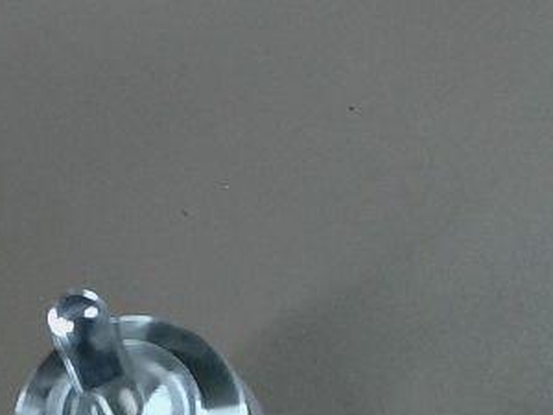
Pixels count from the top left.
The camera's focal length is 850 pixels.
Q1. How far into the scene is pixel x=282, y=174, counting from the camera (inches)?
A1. ~15.6 in

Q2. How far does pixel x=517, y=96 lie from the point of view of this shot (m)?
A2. ~0.415 m

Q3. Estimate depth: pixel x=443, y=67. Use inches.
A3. ~16.7 in

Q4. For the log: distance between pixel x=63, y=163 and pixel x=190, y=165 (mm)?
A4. ~62 mm

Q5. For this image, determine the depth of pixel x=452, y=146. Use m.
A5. ~0.402 m

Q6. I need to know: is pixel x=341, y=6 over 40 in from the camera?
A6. no

